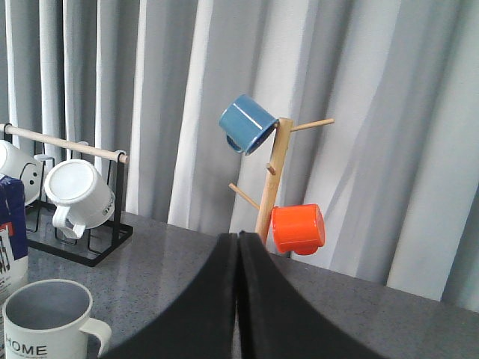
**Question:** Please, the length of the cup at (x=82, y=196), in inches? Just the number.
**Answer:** 4.5

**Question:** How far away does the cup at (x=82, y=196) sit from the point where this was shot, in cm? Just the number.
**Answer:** 54.3

